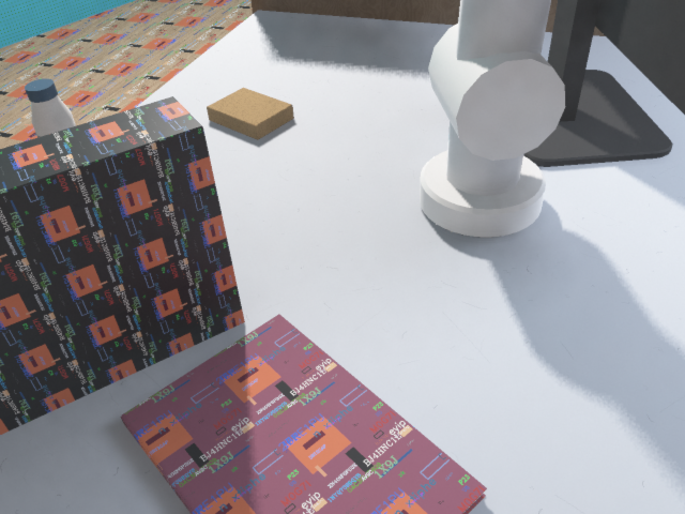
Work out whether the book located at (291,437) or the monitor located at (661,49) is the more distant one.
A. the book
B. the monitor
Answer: B
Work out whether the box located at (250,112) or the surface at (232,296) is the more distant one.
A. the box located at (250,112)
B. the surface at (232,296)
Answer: A
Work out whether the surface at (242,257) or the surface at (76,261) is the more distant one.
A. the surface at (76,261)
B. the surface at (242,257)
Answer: B
